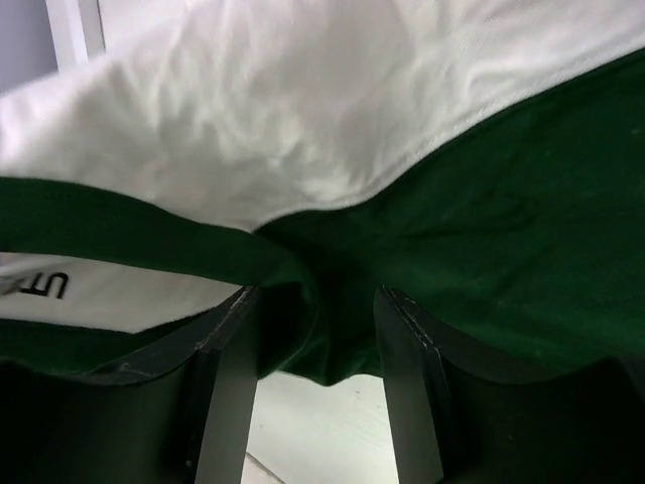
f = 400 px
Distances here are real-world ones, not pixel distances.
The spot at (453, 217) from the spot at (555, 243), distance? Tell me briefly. Looks like 3.7cm.
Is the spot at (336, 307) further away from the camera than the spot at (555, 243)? Yep.
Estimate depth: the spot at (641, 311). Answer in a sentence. I'd say 12.0cm.
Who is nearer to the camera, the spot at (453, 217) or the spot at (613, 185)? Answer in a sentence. The spot at (613, 185) is in front.
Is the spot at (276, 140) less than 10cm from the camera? Nope.
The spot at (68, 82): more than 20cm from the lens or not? Nope.
